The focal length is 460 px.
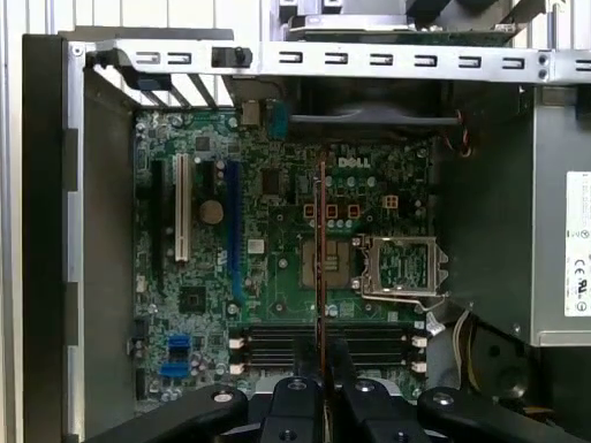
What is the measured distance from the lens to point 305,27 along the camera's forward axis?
1.016 ft

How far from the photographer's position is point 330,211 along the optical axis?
37.4 centimetres

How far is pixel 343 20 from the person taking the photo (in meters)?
0.312

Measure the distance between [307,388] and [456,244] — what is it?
0.849 feet

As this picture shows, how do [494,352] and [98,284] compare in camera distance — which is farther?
[494,352]

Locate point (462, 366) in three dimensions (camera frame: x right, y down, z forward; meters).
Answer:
(0.144, 0.125, 0.395)

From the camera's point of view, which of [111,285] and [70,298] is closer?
[70,298]

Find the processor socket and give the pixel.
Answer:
(398, 265)

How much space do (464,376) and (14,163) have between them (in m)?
0.426

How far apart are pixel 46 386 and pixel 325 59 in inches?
8.30

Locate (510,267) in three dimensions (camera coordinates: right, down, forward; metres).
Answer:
(0.126, 0.027, 0.267)

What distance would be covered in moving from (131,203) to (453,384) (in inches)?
12.51

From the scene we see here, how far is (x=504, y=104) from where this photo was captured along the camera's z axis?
0.888 feet

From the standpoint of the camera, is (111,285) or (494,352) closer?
(111,285)

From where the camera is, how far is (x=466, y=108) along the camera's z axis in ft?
1.041

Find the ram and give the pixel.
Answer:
(321, 265)

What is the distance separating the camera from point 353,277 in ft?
1.251

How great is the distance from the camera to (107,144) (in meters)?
0.323

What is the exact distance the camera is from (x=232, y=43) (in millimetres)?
218
